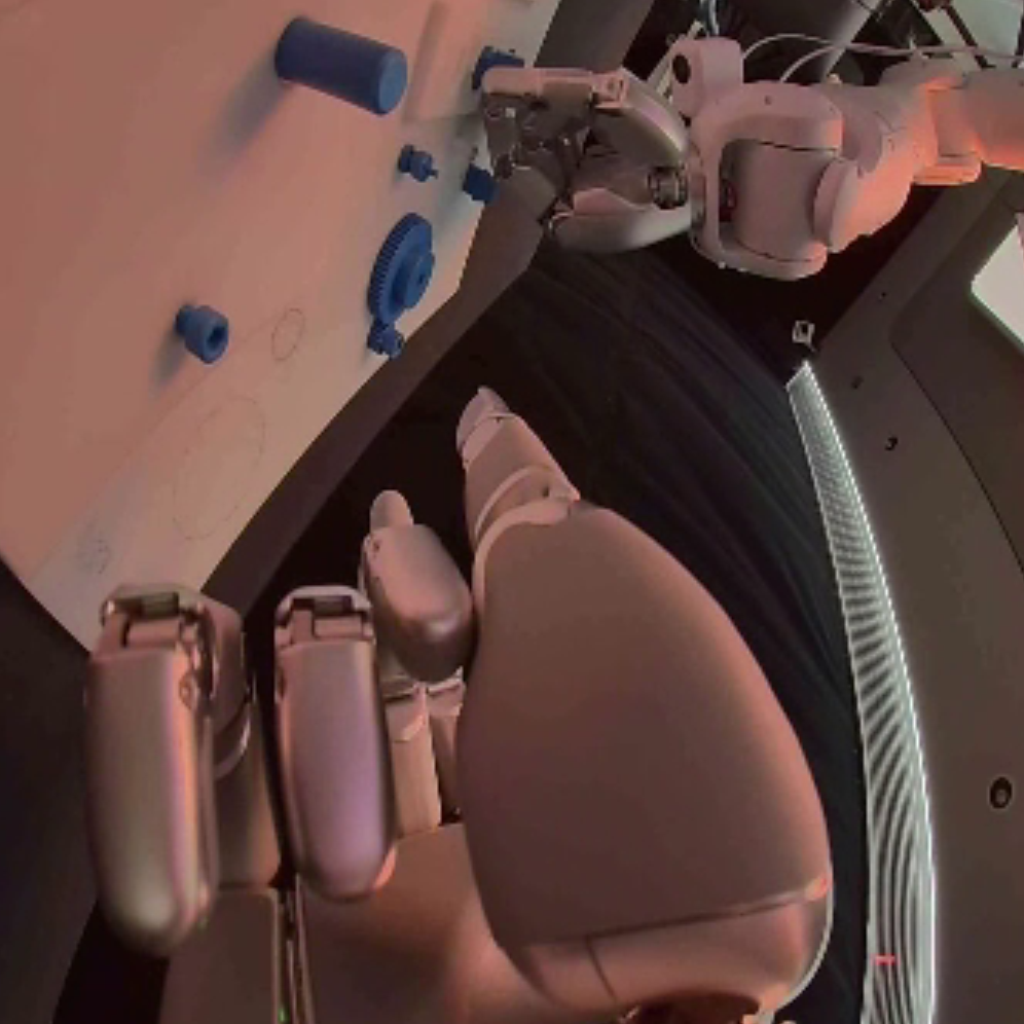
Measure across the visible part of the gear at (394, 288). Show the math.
Real size ≈ 7.9 cm
Edges: (369, 347), (424, 220)
Size in pixels = sqrt((424 - 369)^2 + (347 - 220)^2) = 138 px
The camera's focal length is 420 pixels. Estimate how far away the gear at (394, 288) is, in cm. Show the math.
Depth = focal length * real size / size in pixels = 420 * 7.9 / 138 = 24.0 cm
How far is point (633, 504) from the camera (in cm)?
102.3
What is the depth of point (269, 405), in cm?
19.1
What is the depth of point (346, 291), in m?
0.207
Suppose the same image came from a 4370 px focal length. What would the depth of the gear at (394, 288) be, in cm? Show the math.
Depth = focal length * real size / size in pixels = 4370 * 7.9 / 138 = 250.2 cm
